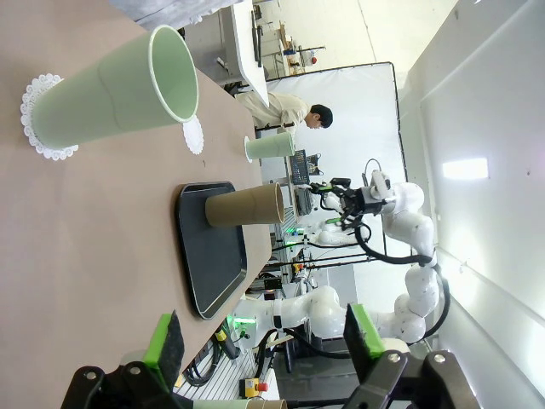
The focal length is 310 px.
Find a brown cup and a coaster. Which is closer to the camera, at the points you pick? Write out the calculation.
Brown cup: at (258, 204), depth ≈ 60.2 cm
Coaster: at (40, 84), depth ≈ 24.0 cm
Depths: 24.0 < 60.2
Answer: coaster
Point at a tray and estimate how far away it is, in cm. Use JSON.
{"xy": [213, 251], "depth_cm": 66.0}
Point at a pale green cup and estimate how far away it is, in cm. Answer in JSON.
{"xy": [142, 87], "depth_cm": 19.7}
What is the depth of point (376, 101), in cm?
339.1
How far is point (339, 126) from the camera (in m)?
3.502
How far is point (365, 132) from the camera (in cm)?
350.0
